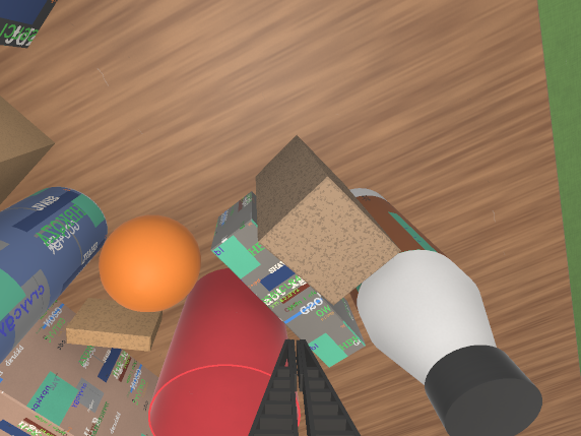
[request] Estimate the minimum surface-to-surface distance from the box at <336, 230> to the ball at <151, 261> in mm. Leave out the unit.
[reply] 51
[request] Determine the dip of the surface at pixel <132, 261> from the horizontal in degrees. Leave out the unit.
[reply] 34
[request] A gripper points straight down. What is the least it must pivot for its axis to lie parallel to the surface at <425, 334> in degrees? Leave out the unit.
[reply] 22
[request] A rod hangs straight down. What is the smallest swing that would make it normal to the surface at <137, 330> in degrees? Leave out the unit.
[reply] 88
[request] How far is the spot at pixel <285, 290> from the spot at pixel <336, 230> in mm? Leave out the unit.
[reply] 78
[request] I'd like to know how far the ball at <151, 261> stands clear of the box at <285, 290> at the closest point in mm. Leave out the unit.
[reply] 14
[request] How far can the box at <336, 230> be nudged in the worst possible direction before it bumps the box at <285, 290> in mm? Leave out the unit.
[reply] 9
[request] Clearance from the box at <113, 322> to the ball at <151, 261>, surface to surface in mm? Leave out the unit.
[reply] 27
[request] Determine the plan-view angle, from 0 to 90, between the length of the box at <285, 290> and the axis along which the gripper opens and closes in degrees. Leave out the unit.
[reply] 52
